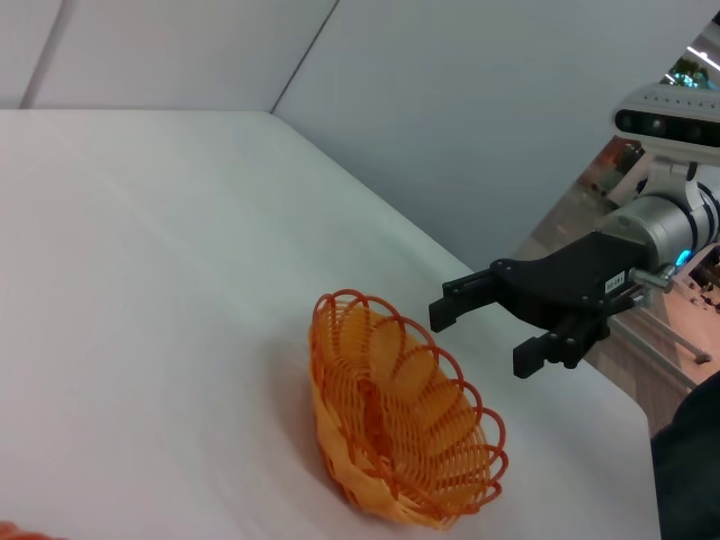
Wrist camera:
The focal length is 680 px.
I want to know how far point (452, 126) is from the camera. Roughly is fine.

Point (452, 126) sits about 33 in away.

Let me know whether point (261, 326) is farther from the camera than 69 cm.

nope

